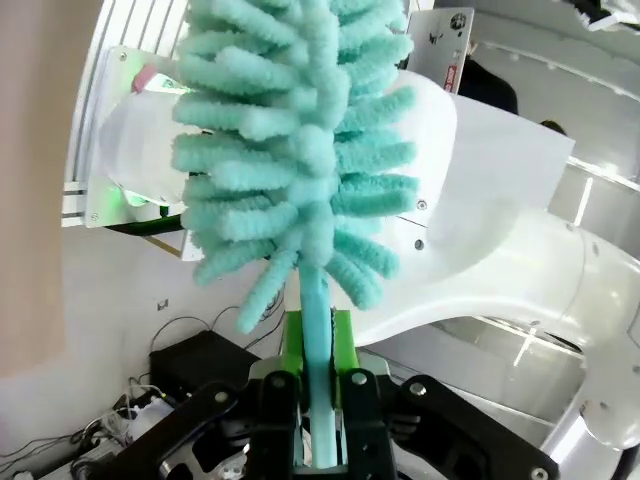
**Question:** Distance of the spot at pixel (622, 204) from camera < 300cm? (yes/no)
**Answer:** yes

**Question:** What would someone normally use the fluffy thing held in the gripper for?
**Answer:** Dusting surfaces

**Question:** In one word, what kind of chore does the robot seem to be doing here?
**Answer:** Cleaning

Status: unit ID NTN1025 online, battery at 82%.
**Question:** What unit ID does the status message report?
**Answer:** NTN1025

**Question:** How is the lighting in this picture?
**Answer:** The scene is brightly lit, with some glare on the white surfaces.

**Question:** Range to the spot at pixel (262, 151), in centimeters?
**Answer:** 9.9

